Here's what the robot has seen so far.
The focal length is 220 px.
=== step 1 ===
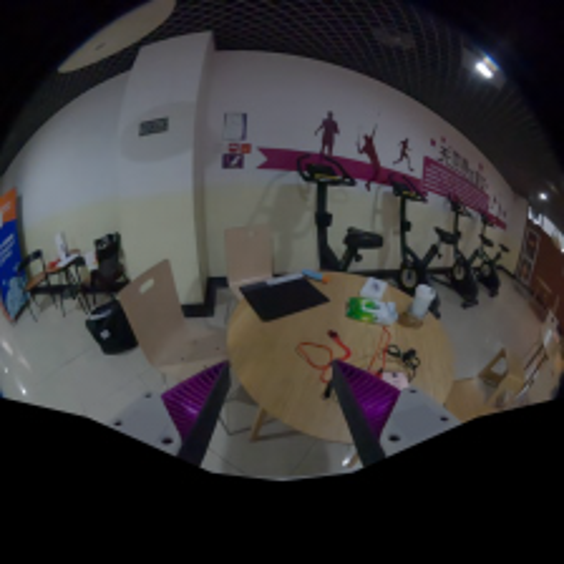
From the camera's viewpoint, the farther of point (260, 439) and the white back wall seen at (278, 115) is the white back wall seen at (278, 115).
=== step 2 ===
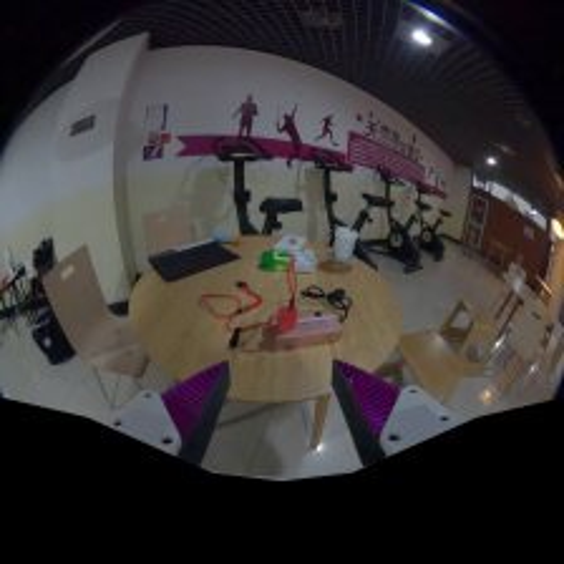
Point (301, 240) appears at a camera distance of 3.4 feet.
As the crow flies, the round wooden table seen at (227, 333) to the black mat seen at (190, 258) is 1.5 feet.
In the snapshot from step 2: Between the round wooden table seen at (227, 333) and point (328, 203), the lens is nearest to the round wooden table seen at (227, 333).
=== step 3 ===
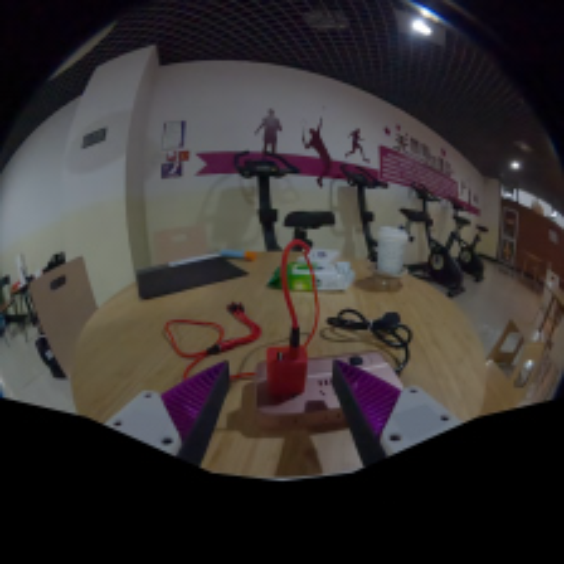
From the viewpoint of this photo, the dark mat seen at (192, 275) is 2.0 feet away.
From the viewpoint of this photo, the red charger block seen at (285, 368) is 0.6 feet away.
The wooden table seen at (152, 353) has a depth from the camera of 0.9 feet.
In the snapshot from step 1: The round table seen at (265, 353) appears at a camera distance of 2.2 feet.
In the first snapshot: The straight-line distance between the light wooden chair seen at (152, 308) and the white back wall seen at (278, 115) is 6.5 feet.
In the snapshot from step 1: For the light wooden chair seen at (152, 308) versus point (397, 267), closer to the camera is the light wooden chair seen at (152, 308).
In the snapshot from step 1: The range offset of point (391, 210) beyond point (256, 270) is 2.2 feet.
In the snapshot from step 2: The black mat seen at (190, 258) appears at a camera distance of 2.6 feet.
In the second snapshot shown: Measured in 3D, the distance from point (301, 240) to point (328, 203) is 5.1 feet.
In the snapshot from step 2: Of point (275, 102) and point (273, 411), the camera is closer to point (273, 411).
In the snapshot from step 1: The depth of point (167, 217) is 4.9 feet.
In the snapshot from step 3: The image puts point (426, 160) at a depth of 8.6 feet.
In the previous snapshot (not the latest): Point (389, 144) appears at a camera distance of 9.4 feet.
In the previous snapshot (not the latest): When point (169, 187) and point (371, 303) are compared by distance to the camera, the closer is point (371, 303).
